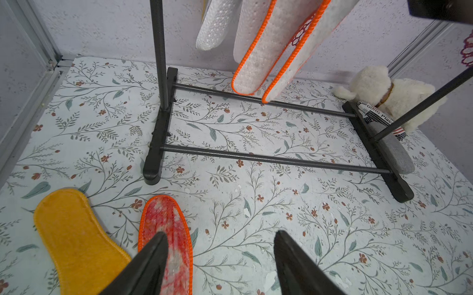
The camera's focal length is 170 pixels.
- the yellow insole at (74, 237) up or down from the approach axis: down
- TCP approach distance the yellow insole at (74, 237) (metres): 0.09
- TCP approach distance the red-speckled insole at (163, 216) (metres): 0.13
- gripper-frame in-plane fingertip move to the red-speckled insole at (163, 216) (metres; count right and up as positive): [-0.10, -0.13]
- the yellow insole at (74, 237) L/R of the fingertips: left
